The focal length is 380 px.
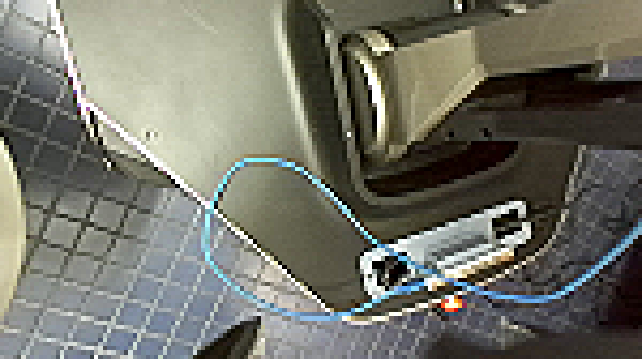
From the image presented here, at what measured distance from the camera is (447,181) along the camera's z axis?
0.408 m

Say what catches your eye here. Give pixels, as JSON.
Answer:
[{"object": "thin blue cable", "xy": [297, 168]}]

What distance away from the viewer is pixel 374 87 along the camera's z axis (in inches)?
12.19

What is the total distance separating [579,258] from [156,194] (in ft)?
3.383

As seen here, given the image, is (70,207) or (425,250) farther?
(70,207)

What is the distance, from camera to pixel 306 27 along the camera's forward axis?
1.163 feet

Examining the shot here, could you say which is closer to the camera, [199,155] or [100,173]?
[199,155]

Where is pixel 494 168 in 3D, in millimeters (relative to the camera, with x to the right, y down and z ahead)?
(187, -11, 416)

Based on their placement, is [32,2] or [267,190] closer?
[267,190]

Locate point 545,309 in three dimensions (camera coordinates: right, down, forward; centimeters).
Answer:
(59.4, 34.6, 101.2)

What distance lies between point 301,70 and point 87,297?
55.6 centimetres

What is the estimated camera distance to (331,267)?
0.400m

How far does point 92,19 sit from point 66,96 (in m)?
0.317

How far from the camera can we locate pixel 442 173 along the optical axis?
1.399ft

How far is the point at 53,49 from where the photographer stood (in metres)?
0.562

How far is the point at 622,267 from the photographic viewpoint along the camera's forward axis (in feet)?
3.477

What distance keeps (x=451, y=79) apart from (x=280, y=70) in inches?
6.88

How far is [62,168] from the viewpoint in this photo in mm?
594
